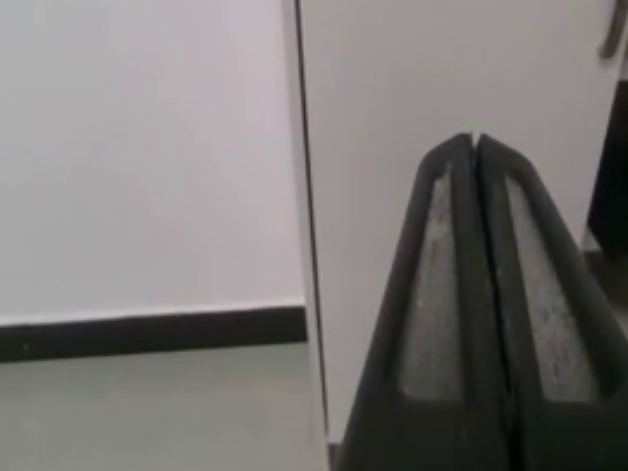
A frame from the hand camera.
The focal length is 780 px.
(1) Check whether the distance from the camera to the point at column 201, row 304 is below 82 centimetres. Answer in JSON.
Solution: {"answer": false}
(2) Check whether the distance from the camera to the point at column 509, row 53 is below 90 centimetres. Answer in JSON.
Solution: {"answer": true}
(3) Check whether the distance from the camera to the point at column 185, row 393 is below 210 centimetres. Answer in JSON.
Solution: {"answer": true}
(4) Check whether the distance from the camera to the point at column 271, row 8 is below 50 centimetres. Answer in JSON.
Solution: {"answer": false}
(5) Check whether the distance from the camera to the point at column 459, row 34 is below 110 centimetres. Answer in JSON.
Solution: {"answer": true}
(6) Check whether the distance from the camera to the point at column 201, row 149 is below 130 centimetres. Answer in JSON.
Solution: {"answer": true}
